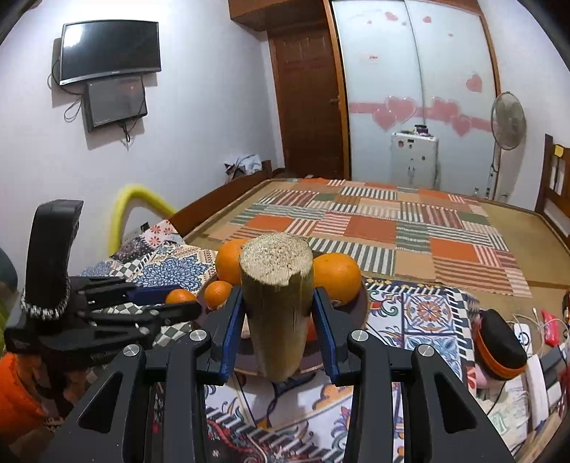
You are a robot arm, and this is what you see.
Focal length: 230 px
If you measured from the camera, would point (465, 214) or point (105, 288) be closer? Point (105, 288) is closer.
Checking: how far is point (192, 124) from my camera right now? It's 152.1 cm away.
How far away does point (221, 149) sit from the point where this was shot? It's roughly 189.4 cm from the lens.
